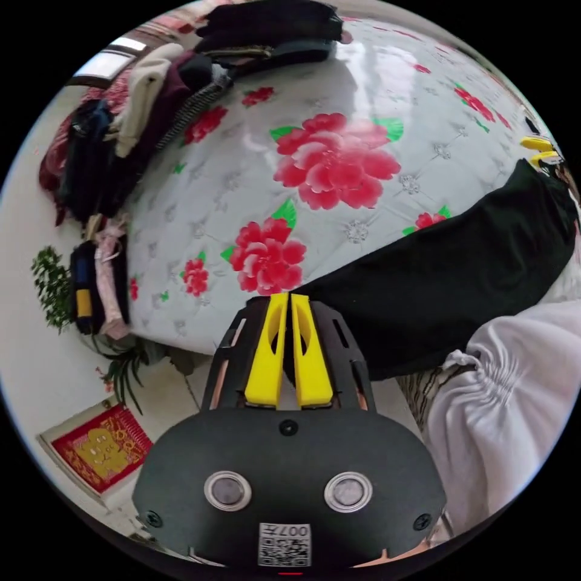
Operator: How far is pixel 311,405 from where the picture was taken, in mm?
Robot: 61 mm
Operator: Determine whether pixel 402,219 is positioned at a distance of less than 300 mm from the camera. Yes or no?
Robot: yes
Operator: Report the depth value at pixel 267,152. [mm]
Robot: 215 mm
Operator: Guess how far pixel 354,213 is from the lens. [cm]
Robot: 19.8 cm
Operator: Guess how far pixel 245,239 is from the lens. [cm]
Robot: 24.8 cm
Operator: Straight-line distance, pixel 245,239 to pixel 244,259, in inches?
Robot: 1.2 in
